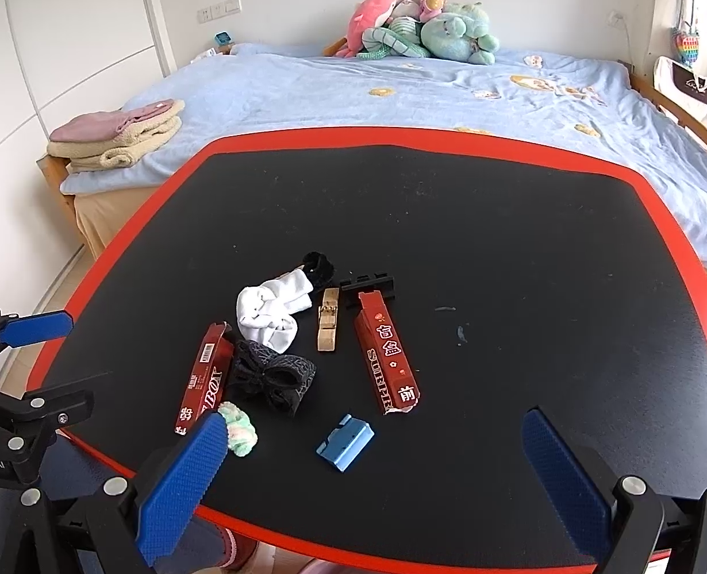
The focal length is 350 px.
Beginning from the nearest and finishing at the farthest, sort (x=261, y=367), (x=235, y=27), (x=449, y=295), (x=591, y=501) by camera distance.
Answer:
1. (x=591, y=501)
2. (x=261, y=367)
3. (x=449, y=295)
4. (x=235, y=27)

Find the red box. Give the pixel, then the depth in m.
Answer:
(387, 360), 0.221 m

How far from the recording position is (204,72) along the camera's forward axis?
1.030m

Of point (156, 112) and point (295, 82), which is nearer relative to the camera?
point (156, 112)

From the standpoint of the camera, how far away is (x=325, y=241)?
32.9cm

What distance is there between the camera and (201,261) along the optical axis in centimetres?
33.1

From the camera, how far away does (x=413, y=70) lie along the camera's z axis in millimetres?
968

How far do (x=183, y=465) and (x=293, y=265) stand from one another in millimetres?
241

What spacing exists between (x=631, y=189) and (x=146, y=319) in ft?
1.964

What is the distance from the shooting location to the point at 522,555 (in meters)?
0.136

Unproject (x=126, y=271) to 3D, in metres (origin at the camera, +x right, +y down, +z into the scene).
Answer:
(-0.258, -0.022, 0.342)

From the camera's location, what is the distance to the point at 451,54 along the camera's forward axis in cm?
105.5

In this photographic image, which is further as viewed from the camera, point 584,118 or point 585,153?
point 584,118

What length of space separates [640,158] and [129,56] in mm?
2109

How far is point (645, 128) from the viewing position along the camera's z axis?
699 mm

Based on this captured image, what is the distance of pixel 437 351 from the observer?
0.777ft

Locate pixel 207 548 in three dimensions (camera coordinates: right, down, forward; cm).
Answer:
(-19.5, 32.9, 33.4)

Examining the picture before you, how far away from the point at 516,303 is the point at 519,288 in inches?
0.69
